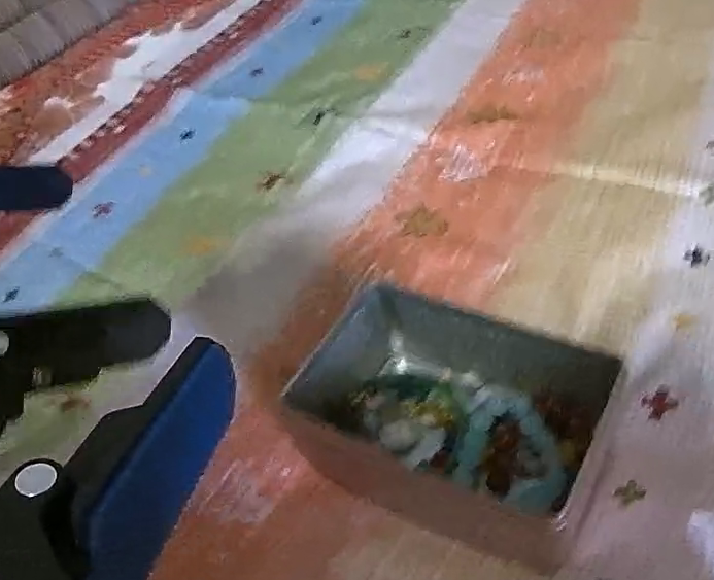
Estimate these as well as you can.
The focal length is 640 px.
Give me the depth of the spot at pixel (123, 446). (Unit: cm)
9.0 centimeters
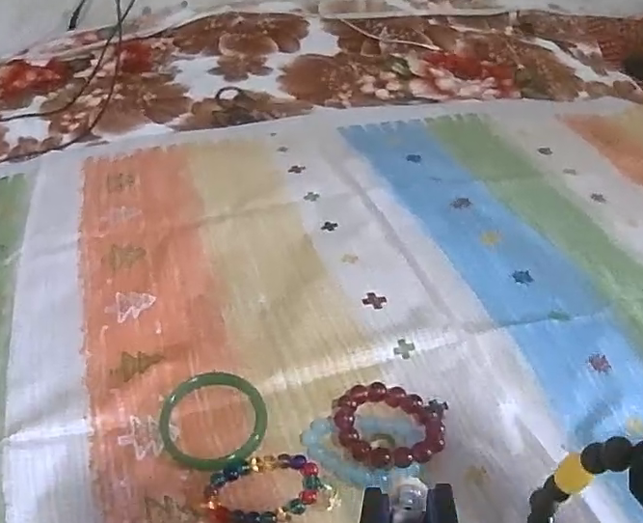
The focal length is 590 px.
Give me the depth of the spot at pixel (315, 283). (Unit: cm)
49.3 centimeters
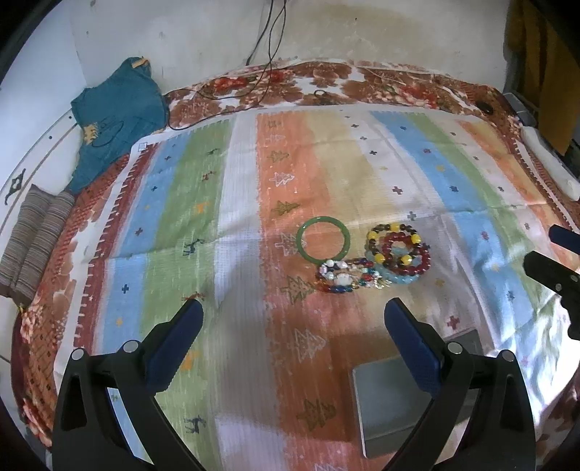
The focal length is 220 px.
Give me the depth of the spot at pixel (225, 207). (Unit: cm)
34.7 centimeters
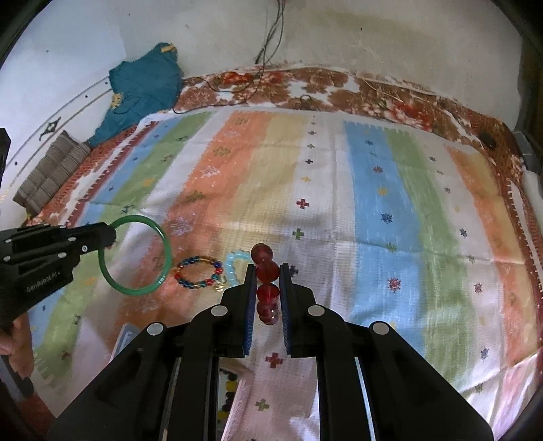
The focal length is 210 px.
Give me the depth of the spot at pixel (105, 149). (Unit: cm)
55.5 centimeters
